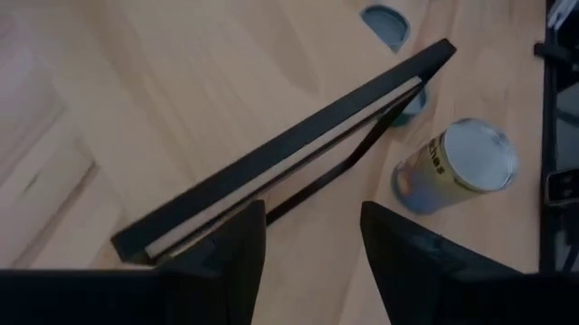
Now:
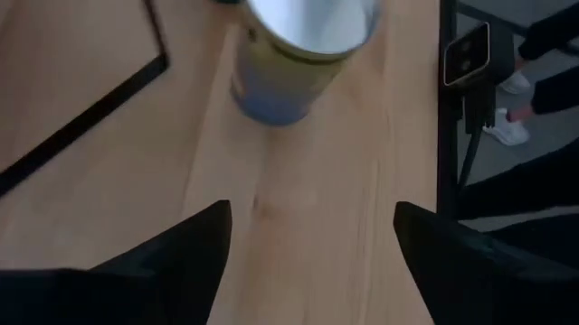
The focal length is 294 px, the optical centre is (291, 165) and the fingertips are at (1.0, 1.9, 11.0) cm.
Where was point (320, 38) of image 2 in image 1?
[476, 178]
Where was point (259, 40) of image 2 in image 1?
[444, 174]
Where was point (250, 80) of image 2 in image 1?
[422, 188]
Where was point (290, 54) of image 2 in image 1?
[464, 185]
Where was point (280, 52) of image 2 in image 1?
[456, 183]
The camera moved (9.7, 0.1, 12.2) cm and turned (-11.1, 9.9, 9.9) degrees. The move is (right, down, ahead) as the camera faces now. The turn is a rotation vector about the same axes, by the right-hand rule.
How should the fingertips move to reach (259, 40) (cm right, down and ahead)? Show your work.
In image 1: (444, 174)
Lens distortion: small
Corrected for the turn = (444, 174) rotated by (11.1, -9.9, -9.9) degrees = (381, 97)
Parallax in x = 381 - 259 = 122 px
Pixels from centre = 381 - 291 = 90 px
Depth = (focal length * move right - pixels from centre * move ahead) / parallax = (294 * 9.7 - 90 * 12.2) / 122 = (2851.8 - 1098) / 122 = 1753.8 / 122 = 14.4 cm
Right of the camera = (x - centre x) * depth / focal length = (259 - 291) * 14.4 / 294 = -1.6 cm
Down from the camera = (y - centre y) * depth / focal length = (40 - 165) * 14.4 / 294 = -6.1 cm
From the fingertips = (right, down, depth) - fingertips = (-1.6, -6.1, 14.4) - (1.0, 1.9, 11.0) = (-2.6, -8.0, 3.4) cm
Between the fingers? no
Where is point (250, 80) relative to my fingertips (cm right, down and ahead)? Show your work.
In image 1: (422, 188)
Lens distortion: small
Corrected for the turn = (422, 188) rotated by (11.1, -9.9, -9.9) degrees = (363, 114)
Parallax in x = 363 - 250 = 113 px
Pixels from centre = 363 - 291 = 72 px
Depth = (focal length * move right - pixels from centre * move ahead) / parallax = (294 * 9.7 - 72 * 12.2) / 113 = (2851.8 - 878.4) / 113 = 1973.4 / 113 = 17.5 cm
Right of the camera = (x - centre x) * depth / focal length = (250 - 291) * 17.5 / 294 = -2.4 cm
Down from the camera = (y - centre y) * depth / focal length = (80 - 165) * 17.5 / 294 = -5.1 cm
From the fingertips = (right, down, depth) - fingertips = (-2.4, -5.1, 17.5) - (1.0, 1.9, 11.0) = (-3.4, -7.0, 6.5) cm
Between the fingers? no
